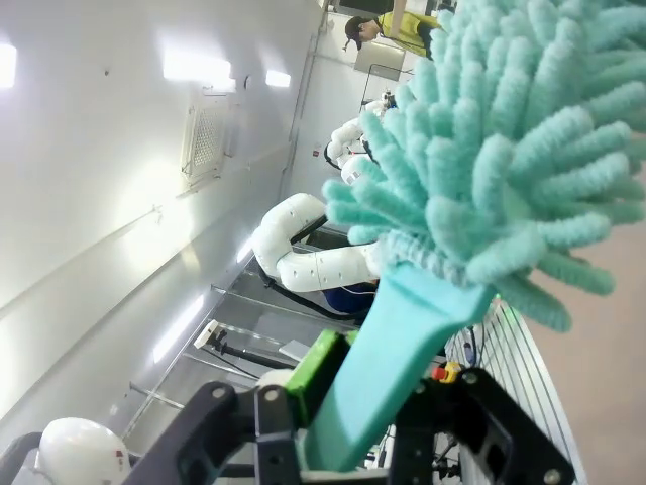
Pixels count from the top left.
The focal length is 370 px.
Camera-to-spot at (322, 270) range? No need to be exact. Roughly 1.0 meters from the viewpoint.
Let me check the distance from the spot at (104, 114) to the spot at (346, 310). No need to be exact. They're about 2.2 meters apart.
Is the spot at (346, 310) farther from the camera than the spot at (137, 223), or is it the other way around? The spot at (346, 310), by depth.
Which lies at the greater depth: the spot at (238, 266) or the spot at (104, 114)? The spot at (238, 266), it's more distant.
please estimate depth for the spot at (198, 283)
No need to be exact. It's about 3.6 meters away.
